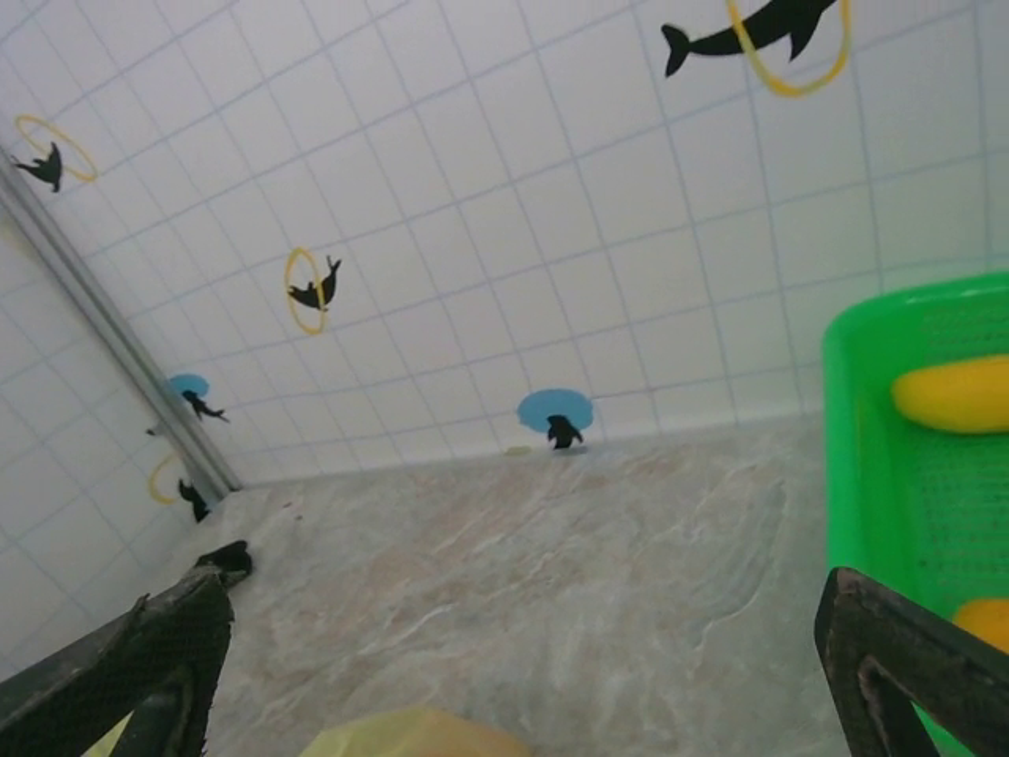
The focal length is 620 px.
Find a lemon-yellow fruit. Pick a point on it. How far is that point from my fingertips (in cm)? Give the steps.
Where the fingertips would meet: at (523, 604), depth: about 9.5 cm
Lemon-yellow fruit: at (962, 398), depth: about 43.5 cm
Ahead = object depth - fingertip depth = 43.5 - 9.5 = 34.0 cm
Right of the fingertips: about 32.0 cm
Down from the fingertips: about -2.1 cm
Total distance = sqrt(ahead^2 + right^2 + down^2) = sqrt(34.0^2 + 32.0^2 + (-2.1)^2) = 46.7 cm
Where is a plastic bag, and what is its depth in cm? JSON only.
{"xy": [418, 732], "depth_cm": 27.4}
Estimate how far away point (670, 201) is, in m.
0.526
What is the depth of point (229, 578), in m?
0.676
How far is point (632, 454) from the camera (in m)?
0.609
